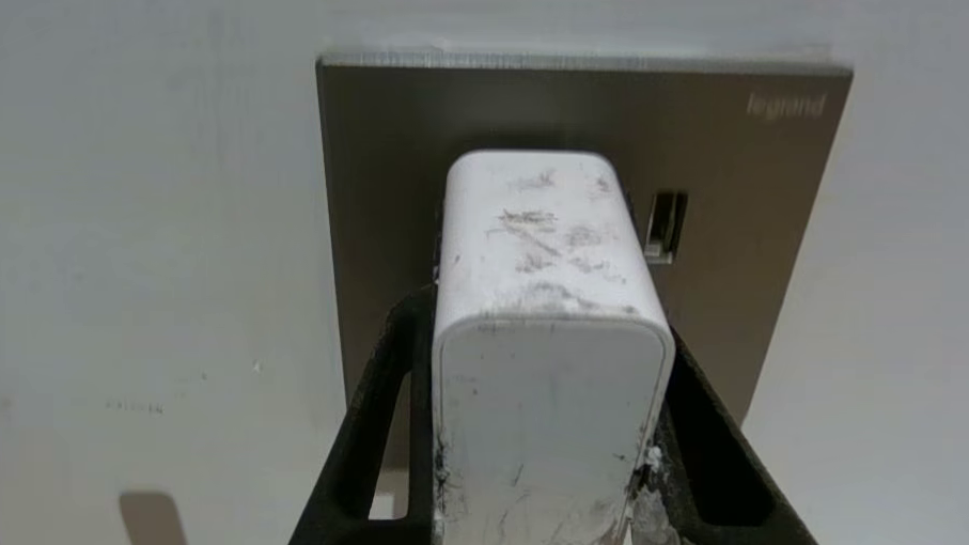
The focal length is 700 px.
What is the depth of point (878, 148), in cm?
13.1
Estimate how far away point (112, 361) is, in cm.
15.0
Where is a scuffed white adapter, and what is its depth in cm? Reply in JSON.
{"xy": [550, 375], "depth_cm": 9.1}
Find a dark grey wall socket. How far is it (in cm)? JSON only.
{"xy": [740, 215], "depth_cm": 12.8}
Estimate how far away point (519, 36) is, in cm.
11.9
